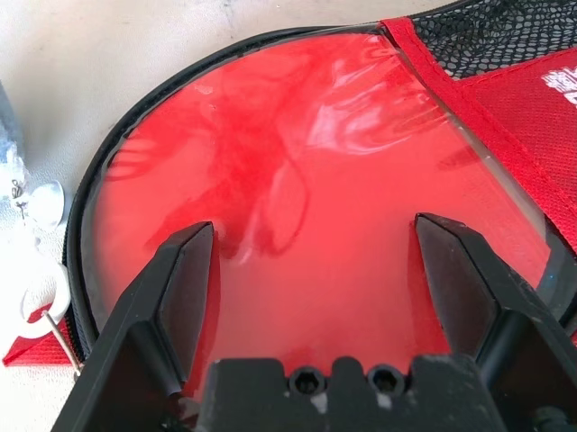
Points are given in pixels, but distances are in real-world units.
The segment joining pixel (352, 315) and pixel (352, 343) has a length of 0.4 inches.
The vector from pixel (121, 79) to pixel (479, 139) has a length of 7.0 inches.
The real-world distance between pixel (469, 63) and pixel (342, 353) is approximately 5.5 inches.
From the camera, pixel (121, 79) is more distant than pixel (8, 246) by 1.6 inches.
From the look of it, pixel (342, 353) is 4.5 inches from the camera.
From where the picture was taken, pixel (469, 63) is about 6.4 inches away.
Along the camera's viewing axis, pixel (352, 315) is 4.7 inches out.
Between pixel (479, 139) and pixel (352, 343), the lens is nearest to pixel (352, 343).
